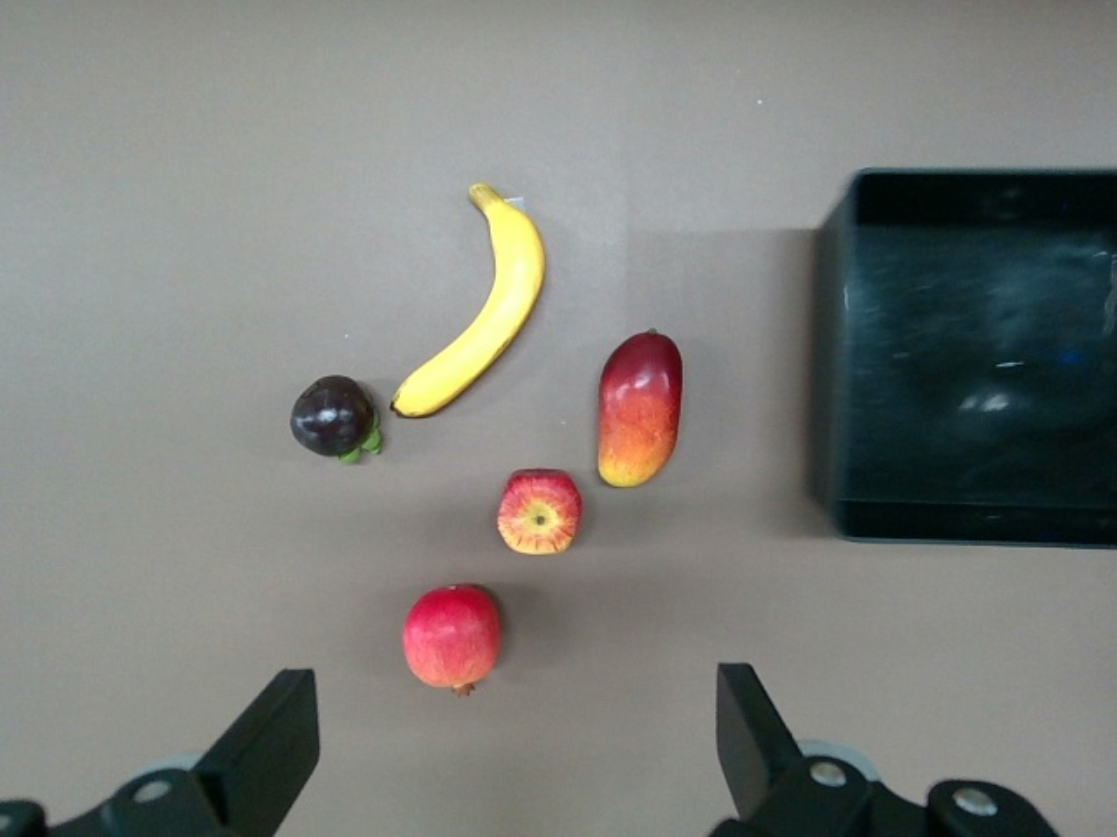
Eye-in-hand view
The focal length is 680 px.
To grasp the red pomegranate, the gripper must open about 7.6 cm.
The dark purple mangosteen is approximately 6.5 cm in width.
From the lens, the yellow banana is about 51.7 cm away.
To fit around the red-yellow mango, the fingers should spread 6.0 cm.
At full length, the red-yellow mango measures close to 11.4 cm.
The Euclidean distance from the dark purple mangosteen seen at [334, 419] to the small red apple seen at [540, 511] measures 16.8 cm.
